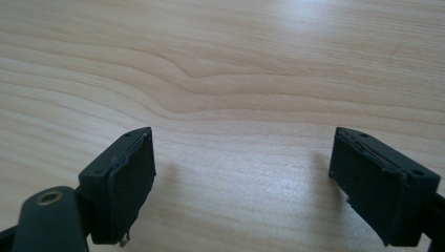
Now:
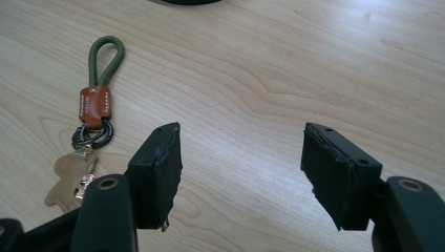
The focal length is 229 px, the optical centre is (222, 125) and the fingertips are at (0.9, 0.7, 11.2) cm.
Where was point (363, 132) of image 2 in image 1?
[341, 107]
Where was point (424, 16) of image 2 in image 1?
out of view
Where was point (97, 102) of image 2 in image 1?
out of view
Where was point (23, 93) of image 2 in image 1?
out of view
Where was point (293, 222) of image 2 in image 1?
out of view
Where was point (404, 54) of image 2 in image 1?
out of view
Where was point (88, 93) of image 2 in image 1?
out of view
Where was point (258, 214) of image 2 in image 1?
out of view
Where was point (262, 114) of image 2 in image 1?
[187, 112]
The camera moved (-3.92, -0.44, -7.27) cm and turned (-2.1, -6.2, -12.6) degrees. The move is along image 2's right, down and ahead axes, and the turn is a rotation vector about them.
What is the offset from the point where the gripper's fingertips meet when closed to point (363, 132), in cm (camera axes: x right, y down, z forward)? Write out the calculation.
Same point in image 1: (341, 107)
Lens distortion: small, but the point shifts too little to triangulate reliably
Depth ≈ 18.5 cm
Right of the camera = (x - centre x) · depth / focal length = (363 - 222) · 18.5 / 229 = 11.4 cm
Down from the camera = (y - centre y) · depth / focal length = (132 - 125) · 18.5 / 229 = 0.6 cm
From the fingertips = (right, down, depth) - fingertips = (11.4, 0.6, 18.5) - (0.9, 0.7, 11.2) = (10.5, -0.1, 7.3) cm
Between the fingers? no
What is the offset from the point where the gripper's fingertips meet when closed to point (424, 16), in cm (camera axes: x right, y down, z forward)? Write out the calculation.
Same point in image 1: out of view, so can't triangulate
Depth ≈ 23.5 cm
Right of the camera ≈ 20.9 cm
Down from the camera ≈ -11.3 cm
From the fingertips = (right, down, depth) - fingertips = (20.9, -11.3, 23.5) - (0.9, 0.7, 11.2) = (20.0, -12.0, 12.3) cm
Between the fingers? no
